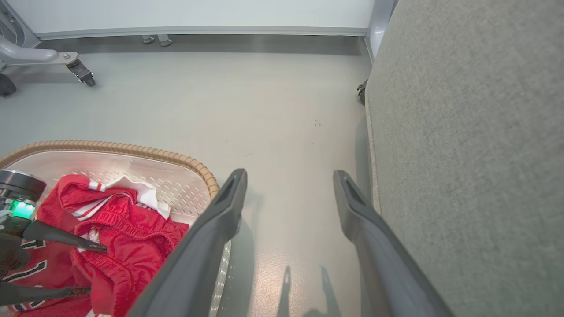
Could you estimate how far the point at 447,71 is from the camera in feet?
0.446

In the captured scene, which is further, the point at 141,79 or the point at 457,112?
the point at 141,79

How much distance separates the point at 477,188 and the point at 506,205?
16 mm

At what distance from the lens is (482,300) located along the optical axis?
0.089 metres

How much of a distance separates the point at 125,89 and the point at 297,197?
1.680ft

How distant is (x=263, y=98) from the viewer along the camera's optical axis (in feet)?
1.624

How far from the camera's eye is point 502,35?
0.104 metres

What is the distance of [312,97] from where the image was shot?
0.490 m

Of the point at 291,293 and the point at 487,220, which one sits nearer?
the point at 487,220

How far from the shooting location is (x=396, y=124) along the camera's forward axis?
7.79 inches

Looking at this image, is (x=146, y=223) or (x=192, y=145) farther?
(x=192, y=145)

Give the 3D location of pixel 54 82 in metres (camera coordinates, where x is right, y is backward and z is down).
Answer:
(-0.628, -0.569, -0.210)

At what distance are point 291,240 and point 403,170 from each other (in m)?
0.205

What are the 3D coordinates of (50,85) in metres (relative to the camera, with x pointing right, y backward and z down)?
(-0.637, -0.564, -0.201)

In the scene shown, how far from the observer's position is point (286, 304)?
279 millimetres

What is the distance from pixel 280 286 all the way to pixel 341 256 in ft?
0.306

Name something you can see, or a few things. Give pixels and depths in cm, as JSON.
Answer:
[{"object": "basket", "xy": [132, 149], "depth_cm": 23.9}, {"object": "clothing", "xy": [128, 246], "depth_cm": 25.4}, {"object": "seat", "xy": [476, 153], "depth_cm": 10.5}, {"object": "castor leg", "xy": [79, 70], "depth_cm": 50.9}]

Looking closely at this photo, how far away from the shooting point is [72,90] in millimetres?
544
